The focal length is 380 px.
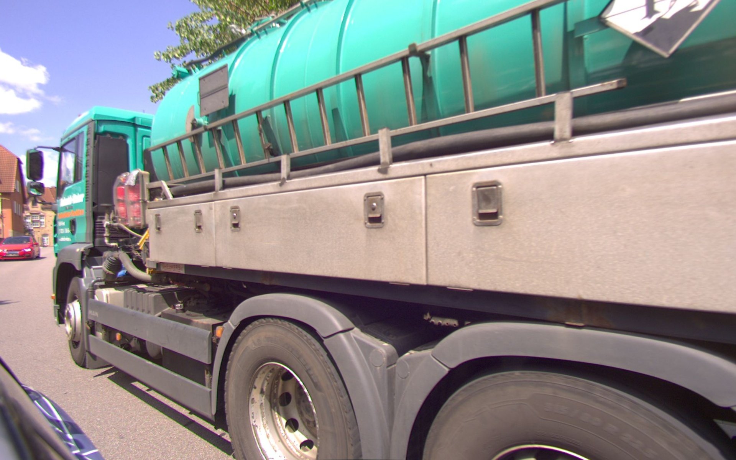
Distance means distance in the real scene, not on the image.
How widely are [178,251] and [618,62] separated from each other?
298 cm

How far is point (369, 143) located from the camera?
2.13 metres

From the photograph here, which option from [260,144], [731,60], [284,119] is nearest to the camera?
[731,60]

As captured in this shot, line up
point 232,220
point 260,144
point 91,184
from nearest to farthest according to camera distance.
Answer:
point 232,220, point 260,144, point 91,184

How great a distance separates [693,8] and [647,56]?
151 millimetres

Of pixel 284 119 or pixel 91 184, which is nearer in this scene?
pixel 284 119

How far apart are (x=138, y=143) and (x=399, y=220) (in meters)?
3.73

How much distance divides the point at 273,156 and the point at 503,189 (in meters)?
1.65

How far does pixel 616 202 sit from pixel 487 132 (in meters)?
0.40

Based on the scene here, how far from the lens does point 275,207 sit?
1.83 meters

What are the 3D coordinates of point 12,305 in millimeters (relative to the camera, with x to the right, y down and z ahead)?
(-7747, 1658, 8478)

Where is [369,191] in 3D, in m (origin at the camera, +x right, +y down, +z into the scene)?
(0.03, -0.17, 1.77)

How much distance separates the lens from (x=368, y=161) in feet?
5.80

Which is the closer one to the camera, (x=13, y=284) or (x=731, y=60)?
(x=731, y=60)

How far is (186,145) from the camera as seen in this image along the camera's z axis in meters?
3.21

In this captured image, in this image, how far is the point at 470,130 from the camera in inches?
45.5

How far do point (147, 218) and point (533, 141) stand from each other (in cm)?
363

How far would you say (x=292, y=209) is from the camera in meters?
1.69

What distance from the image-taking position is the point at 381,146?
6.80 ft

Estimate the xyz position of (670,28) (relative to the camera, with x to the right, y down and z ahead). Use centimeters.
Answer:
(93, -59, 116)

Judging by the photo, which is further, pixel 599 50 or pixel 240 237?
pixel 240 237

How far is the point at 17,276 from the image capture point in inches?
577

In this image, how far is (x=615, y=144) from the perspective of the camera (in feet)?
3.41
